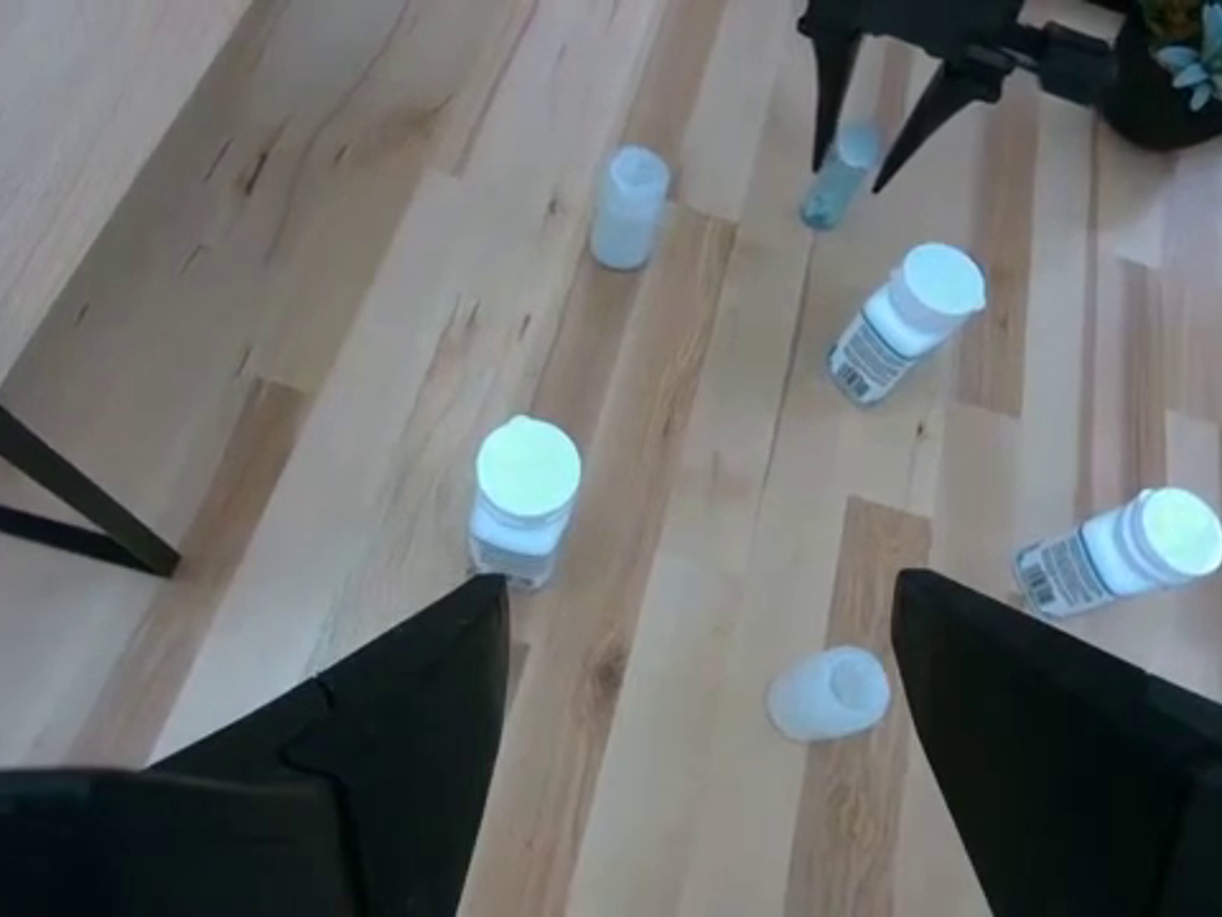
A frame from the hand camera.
If the camera image is displayed rotated a half-turn, which side, left or right, would the labelled bottle at (530, 454) be on relative to the white bottle at (933, 294)? Format: JSON
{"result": "right"}
If you subtract the horizontal image position of the labelled bottle at (530, 454) from that of the small pale bottle at (854, 154), measured from the left edge, is the result positive? Format: JSON
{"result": "yes"}
Which way does the small pale bottle at (854, 154) travel if it's shoved outward, away from the photo's middle, right or left? Format: JSON
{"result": "right"}
